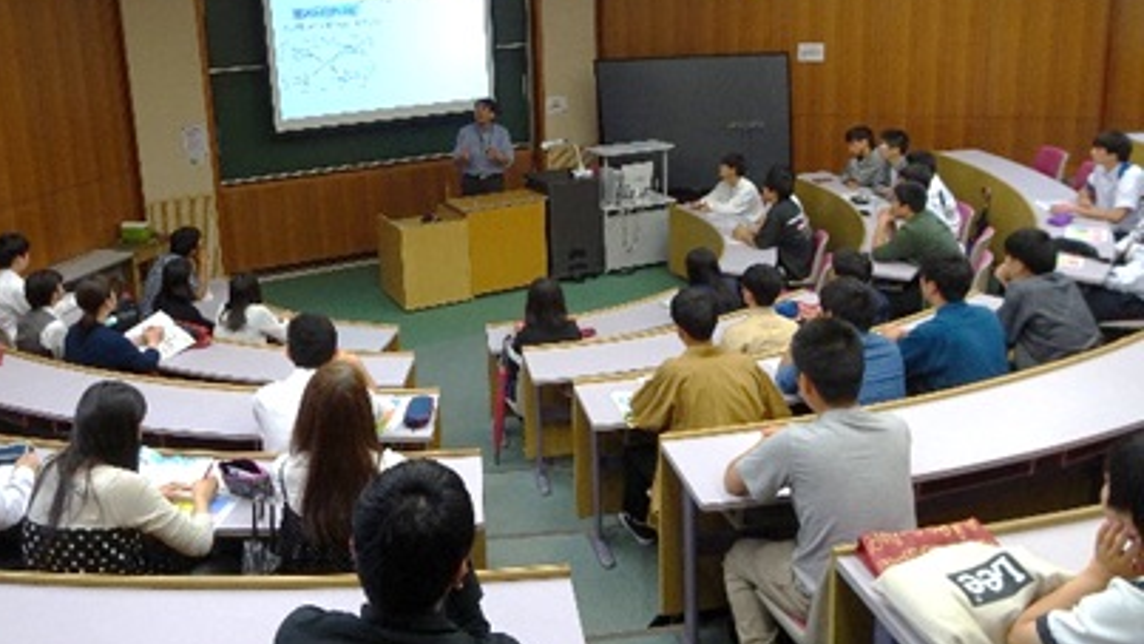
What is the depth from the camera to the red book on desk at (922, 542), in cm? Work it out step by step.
Opposite edges: (860, 558), (982, 524)
Physical size across the view ≈ 30.4 cm
Apparent size = √((982 − 860)² + (558 − 524)²) = 127 px
Focal length ≈ 1060 px
Distance = focal length × physical size / apparent size = 1060 × 30.4 / 127 = 253.7 cm
